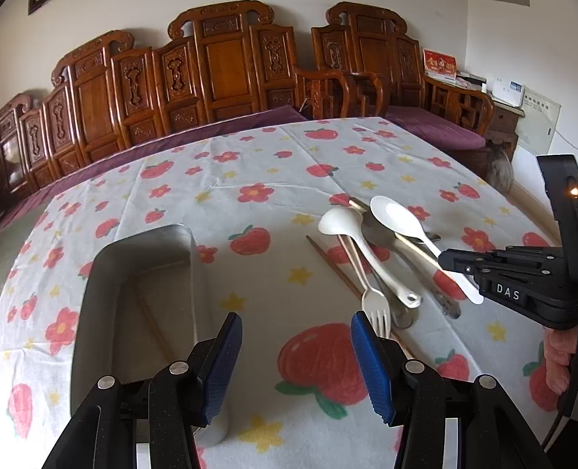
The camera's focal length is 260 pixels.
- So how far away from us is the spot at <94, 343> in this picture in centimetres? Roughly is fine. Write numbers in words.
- seventeen centimetres
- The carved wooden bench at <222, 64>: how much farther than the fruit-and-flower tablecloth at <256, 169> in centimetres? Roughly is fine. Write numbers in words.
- fifty-seven centimetres
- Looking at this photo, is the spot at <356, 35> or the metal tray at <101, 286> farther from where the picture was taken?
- the spot at <356, 35>
